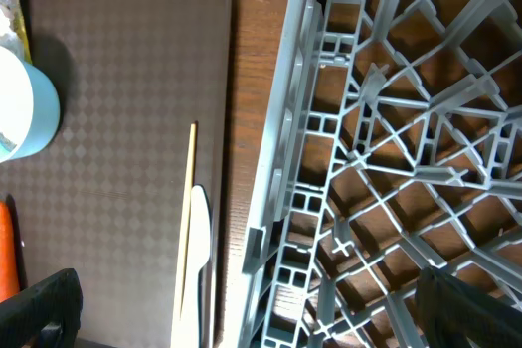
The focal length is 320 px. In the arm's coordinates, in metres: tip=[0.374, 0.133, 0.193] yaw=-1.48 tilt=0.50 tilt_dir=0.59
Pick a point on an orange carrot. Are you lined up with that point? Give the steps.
Orange carrot: pixel (1, 288)
Where the gripper would land: (308, 218)
Gap right in the picture: about -0.331 m
Gap up in the picture: about -0.088 m
Picture right, in the arm's axes = (cos(yaw), sin(yaw)) = (cos(-1.48), sin(-1.48)) = (0.091, -0.996)
Picture up, in the arm's axes = (-sin(yaw), cos(yaw)) = (0.996, 0.091)
Move = gap right * picture right + gap up * picture up = -0.331 * (0.091, -0.996) + (-0.088) * (0.996, 0.091) = (-0.118, 0.322) m
Target = tip + move = (0.374, 0.133) + (-0.118, 0.322) = (0.256, 0.455) m
Length of the move = sqrt((-0.118)^2 + 0.322^2) = 0.343 m
Lined up (within 0.02 m)? 0.343 >= 0.02, so no
